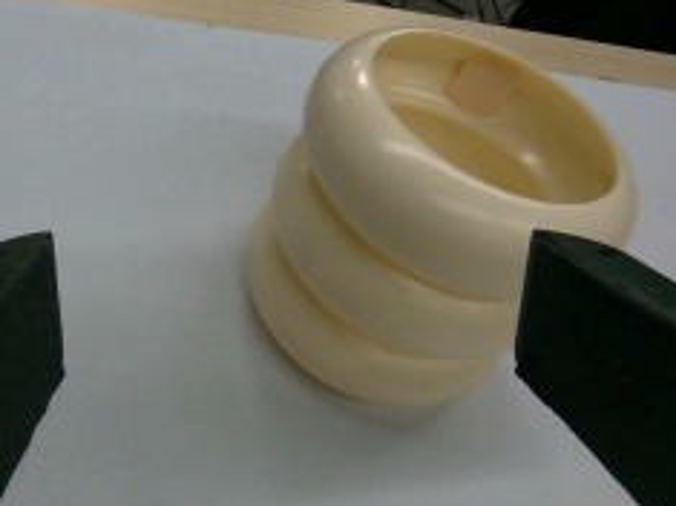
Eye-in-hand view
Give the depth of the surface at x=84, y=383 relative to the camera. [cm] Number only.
20.6

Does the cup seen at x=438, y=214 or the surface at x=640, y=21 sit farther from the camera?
surface at x=640, y=21

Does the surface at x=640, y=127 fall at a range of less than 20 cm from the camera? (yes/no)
no

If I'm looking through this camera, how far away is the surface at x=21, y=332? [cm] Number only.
7.7

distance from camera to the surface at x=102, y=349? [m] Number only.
0.217

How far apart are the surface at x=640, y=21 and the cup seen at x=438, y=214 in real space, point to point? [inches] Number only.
52.1

